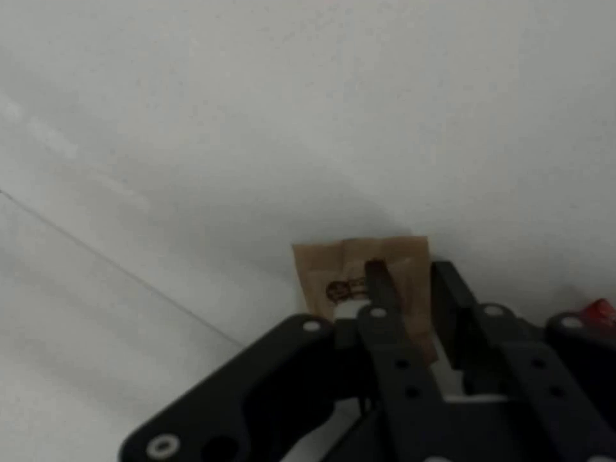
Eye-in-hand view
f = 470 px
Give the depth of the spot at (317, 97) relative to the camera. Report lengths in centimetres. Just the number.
13.9
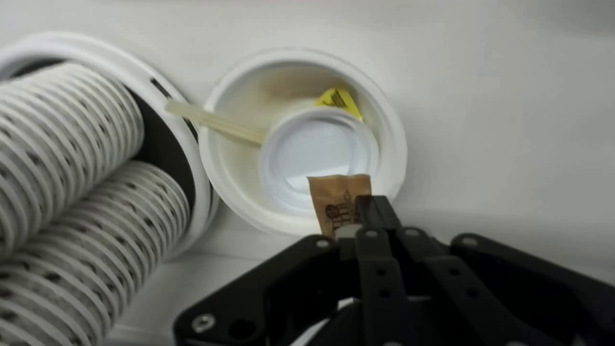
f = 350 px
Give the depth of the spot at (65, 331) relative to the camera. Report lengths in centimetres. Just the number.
20.7
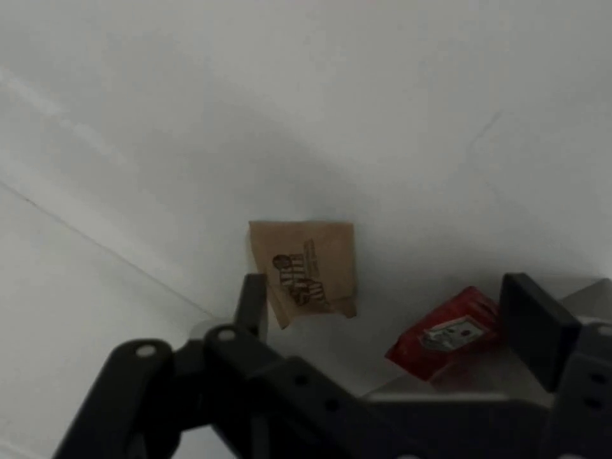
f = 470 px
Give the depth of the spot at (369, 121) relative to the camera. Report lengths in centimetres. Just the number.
17.9
